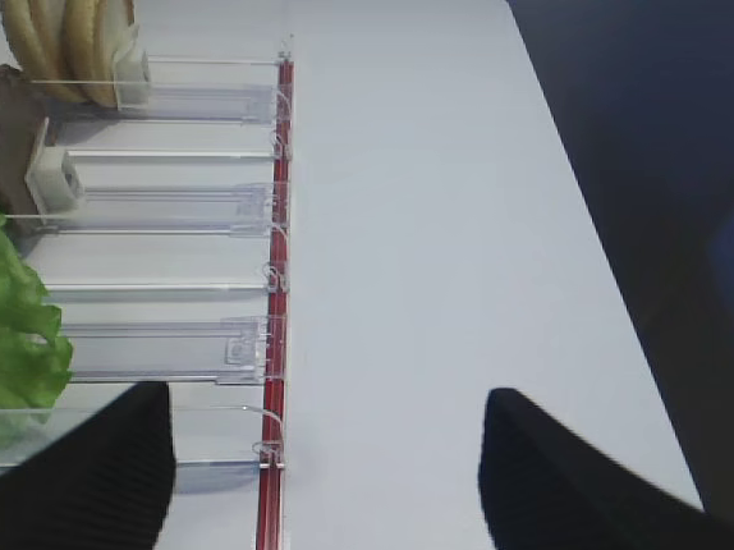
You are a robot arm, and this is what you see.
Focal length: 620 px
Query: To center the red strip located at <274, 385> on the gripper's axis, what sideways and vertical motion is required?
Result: Aligning the claw with the red strip located at <274, 385> in the gripper's own frame takes 2.6 centimeters left and 7.2 centimeters down.
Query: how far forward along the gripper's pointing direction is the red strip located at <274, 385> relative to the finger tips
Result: Projected onto the approach axis, the distance from the fingertips to the red strip located at <274, 385> comes to 13.4 centimeters.
